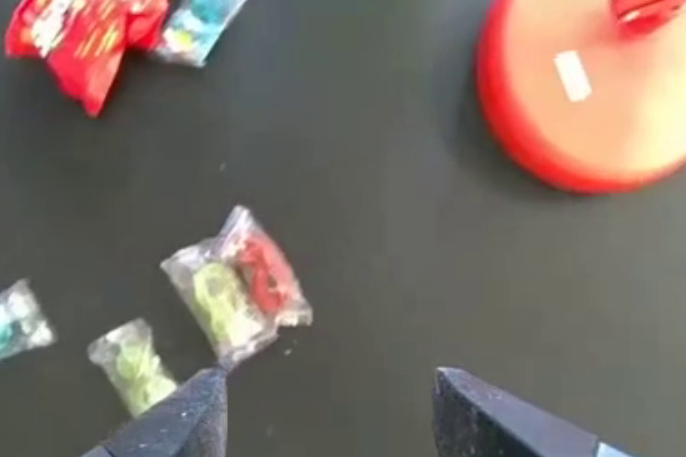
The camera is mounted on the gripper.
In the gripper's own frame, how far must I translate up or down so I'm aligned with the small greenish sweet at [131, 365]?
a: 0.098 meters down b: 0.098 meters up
a
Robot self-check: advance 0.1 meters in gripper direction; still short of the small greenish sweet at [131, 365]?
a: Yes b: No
a
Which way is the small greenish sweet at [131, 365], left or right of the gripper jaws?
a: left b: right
a
